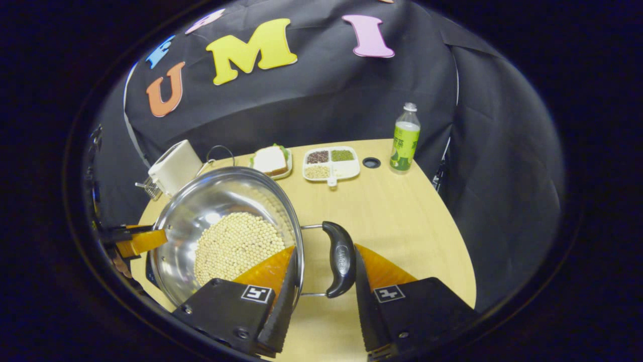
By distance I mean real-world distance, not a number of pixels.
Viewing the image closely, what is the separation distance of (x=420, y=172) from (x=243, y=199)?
426 millimetres

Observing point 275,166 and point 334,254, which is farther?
point 275,166

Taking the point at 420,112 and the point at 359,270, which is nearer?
the point at 359,270

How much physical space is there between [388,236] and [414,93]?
65.2 centimetres

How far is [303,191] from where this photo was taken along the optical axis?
40.6 cm

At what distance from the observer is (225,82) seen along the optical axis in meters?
0.435

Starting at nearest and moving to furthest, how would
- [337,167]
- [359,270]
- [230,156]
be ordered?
[359,270] < [337,167] < [230,156]

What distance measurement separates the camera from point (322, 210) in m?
0.350

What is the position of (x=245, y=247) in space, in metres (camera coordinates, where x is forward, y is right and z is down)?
(0.196, -0.110, 0.100)

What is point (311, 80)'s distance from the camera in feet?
1.615

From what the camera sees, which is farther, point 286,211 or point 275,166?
point 275,166

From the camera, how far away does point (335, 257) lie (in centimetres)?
11.3

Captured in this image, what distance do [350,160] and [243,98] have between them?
509mm

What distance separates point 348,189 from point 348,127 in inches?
15.39

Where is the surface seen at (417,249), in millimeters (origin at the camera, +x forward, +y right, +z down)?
(241, 174, 134)

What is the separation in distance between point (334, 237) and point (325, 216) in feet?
0.698

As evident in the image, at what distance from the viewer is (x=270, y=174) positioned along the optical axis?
1.465 ft

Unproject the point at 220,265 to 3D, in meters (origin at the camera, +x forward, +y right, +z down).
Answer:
(0.172, -0.148, 0.132)

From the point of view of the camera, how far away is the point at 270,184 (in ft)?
0.595

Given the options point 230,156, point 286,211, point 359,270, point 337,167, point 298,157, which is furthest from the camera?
point 230,156

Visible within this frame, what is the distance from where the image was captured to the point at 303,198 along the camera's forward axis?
0.387 meters

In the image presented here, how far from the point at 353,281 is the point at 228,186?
22.2 centimetres

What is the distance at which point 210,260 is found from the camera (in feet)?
0.584
